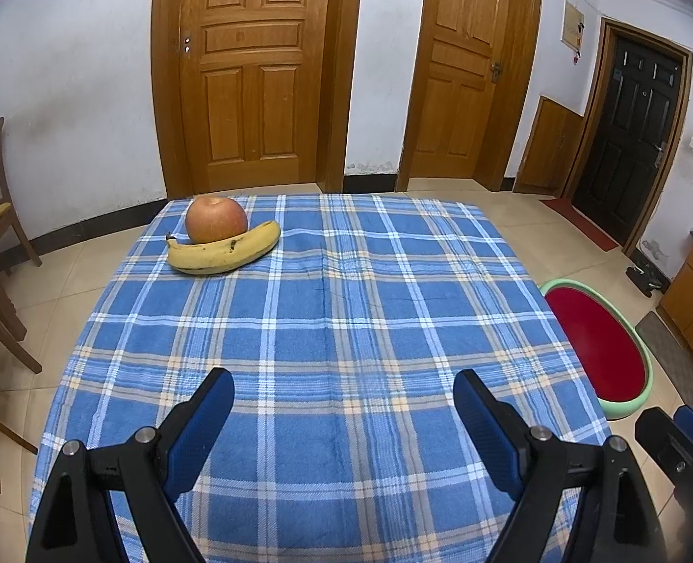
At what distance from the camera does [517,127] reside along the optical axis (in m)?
1.784

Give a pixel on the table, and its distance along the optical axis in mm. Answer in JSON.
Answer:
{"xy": [330, 455], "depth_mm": 188}

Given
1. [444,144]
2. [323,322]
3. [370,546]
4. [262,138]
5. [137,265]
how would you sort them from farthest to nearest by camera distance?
[444,144]
[262,138]
[137,265]
[323,322]
[370,546]

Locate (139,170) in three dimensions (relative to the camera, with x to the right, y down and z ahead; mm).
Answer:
(-1057, -575, 1197)

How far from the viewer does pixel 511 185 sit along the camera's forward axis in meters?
2.182

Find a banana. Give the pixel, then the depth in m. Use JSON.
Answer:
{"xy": [225, 254], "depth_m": 0.304}

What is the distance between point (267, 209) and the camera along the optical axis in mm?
433

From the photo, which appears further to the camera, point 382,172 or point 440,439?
point 382,172

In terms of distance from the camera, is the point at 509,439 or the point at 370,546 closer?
the point at 509,439

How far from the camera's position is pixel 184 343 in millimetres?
247

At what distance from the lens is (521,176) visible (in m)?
2.143

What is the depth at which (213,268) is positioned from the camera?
30.4cm

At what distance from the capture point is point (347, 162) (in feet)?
5.340

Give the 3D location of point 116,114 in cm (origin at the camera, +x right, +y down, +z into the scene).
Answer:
(-109.8, -81.0, 95.8)

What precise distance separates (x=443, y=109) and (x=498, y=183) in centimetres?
75.4

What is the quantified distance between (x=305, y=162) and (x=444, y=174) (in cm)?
109.7

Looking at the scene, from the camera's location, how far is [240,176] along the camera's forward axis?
1.668 m

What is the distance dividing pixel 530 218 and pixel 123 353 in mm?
2315

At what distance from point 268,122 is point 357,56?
63.0 cm

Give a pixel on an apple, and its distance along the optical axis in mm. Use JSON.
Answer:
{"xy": [216, 218], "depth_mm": 314}
